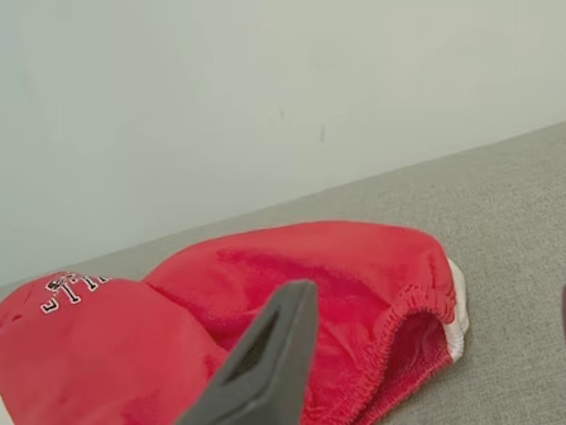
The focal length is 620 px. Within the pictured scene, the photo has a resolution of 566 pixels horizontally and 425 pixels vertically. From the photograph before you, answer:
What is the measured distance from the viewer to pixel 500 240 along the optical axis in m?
0.356

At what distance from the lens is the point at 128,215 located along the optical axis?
0.765 meters

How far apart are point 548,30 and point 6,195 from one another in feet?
1.997

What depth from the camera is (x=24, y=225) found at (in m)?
0.786

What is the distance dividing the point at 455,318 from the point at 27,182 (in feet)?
1.970

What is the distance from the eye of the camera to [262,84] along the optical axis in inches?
26.54

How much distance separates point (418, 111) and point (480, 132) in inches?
2.87

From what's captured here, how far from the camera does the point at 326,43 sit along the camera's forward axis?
64.6 cm

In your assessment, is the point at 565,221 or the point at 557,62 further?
the point at 557,62

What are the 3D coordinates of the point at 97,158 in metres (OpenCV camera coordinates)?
(-0.189, -0.056, 0.736)

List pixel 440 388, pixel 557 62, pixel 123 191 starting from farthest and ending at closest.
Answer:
pixel 123 191 > pixel 557 62 > pixel 440 388

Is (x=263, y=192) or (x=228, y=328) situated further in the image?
(x=263, y=192)

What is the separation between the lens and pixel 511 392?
0.861 ft

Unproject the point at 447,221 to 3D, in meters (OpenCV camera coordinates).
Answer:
(0.107, 0.006, 0.401)

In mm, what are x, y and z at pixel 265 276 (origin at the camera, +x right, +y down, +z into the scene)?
(-8, 34, 343)

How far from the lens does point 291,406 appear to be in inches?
3.63

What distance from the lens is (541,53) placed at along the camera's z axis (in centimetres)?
61.7

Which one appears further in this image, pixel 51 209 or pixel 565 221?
pixel 51 209

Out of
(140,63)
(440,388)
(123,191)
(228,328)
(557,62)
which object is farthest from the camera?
(123,191)

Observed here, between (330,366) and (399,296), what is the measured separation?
51 millimetres

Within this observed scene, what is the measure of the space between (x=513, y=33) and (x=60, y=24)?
44.5cm

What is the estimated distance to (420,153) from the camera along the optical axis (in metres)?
0.687

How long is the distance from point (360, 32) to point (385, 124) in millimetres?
101
